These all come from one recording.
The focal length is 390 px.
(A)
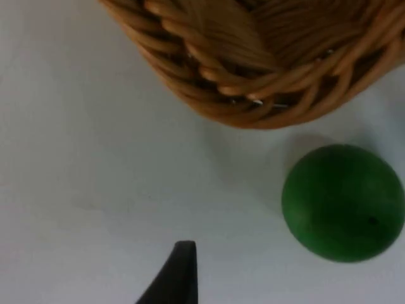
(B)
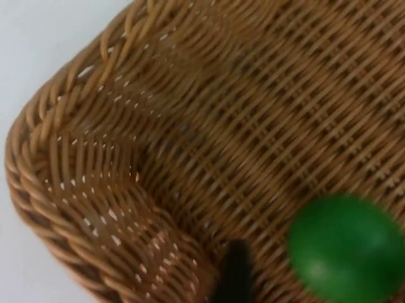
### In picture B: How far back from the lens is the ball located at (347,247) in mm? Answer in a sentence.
I'd estimate 156 millimetres.

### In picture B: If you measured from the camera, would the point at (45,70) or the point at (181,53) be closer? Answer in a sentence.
The point at (181,53) is nearer the lens.

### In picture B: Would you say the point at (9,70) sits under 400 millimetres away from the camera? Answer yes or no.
Yes

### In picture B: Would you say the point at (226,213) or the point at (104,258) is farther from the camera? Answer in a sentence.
The point at (226,213) lies farther out.

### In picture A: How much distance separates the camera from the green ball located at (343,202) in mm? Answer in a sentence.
It's about 134 millimetres away.

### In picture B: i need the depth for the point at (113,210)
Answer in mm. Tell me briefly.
167 millimetres, roughly.

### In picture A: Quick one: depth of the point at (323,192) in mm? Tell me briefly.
Somewhere near 137 millimetres.

